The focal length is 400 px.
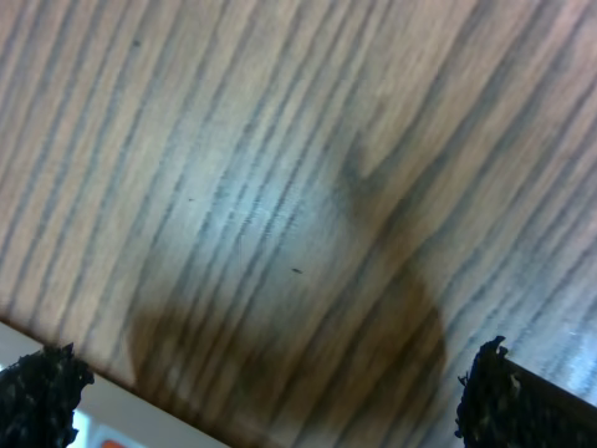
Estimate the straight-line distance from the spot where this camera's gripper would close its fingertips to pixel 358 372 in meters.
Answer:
0.031

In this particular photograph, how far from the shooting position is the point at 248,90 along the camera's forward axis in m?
0.114

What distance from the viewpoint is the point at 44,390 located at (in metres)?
0.078

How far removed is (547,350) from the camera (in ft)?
0.356

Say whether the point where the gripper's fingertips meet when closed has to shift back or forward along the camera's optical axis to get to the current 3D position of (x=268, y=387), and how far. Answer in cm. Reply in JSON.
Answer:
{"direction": "forward", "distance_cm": 2.3}

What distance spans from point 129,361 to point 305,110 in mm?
93

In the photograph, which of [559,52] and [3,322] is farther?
[3,322]

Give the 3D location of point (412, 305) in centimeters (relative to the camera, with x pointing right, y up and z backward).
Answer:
(3.1, -2.2, -11.2)

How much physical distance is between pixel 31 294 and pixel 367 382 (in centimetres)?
10.8

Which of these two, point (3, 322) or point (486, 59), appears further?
point (3, 322)

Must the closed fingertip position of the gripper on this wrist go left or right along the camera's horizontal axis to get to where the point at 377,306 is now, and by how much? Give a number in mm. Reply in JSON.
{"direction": "right", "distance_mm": 27}

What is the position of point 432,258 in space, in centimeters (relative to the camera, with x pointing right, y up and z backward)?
(3.6, -0.9, -11.1)

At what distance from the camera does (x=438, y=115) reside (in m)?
0.108

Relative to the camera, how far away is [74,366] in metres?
0.090

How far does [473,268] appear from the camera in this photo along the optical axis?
10.9cm

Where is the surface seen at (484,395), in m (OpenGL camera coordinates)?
(0.041, -0.038, -0.091)

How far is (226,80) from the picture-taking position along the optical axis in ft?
0.375

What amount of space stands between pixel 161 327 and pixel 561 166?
11.9cm

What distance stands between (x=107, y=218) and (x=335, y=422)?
91 millimetres

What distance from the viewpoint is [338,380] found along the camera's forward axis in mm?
115

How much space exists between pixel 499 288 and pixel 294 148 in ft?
0.217

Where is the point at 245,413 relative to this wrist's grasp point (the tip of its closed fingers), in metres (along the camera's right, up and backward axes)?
(-0.010, -0.022, -0.024)

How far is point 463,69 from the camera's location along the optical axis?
0.352ft

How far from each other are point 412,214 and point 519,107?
3.8 centimetres
